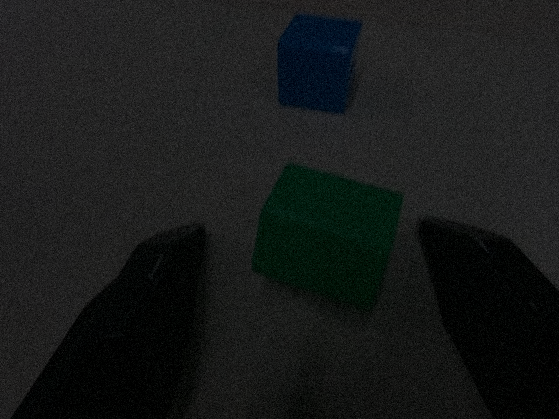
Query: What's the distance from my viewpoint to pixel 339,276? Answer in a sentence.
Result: From the lens, pixel 339,276 is about 0.078 m away.
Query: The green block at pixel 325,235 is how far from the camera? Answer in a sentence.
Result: From the viewpoint of this photo, the green block at pixel 325,235 is 0.076 m away.
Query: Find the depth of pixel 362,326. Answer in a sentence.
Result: The photo places pixel 362,326 at a depth of 0.088 m.
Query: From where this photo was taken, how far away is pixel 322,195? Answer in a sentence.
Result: The distance from the camera to pixel 322,195 comes out to 0.084 m.
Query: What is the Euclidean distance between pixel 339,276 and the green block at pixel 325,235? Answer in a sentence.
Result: Pixel 339,276 and the green block at pixel 325,235 are 0.010 m apart.
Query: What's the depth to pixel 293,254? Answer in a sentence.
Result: Pixel 293,254 sits 0.080 m from the camera.
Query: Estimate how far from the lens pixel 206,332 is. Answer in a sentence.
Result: Seen from the camera, pixel 206,332 lies at a depth of 0.087 m.
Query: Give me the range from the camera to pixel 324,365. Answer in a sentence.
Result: The z-distance from the camera to pixel 324,365 is 0.083 m.
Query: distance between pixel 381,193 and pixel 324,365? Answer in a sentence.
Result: distance from pixel 381,193 to pixel 324,365 is roughly 0.044 m
